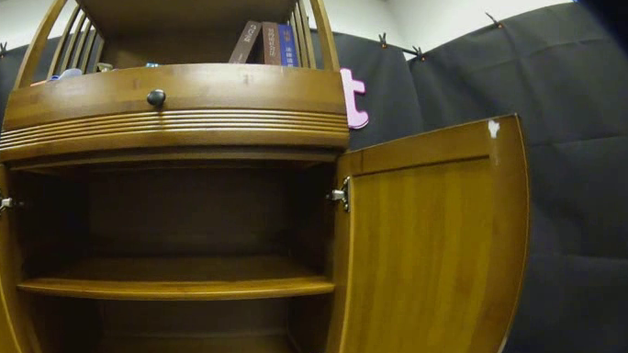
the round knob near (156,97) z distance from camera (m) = 0.366
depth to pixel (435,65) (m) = 1.237
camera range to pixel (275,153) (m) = 0.434
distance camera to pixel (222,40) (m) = 0.844
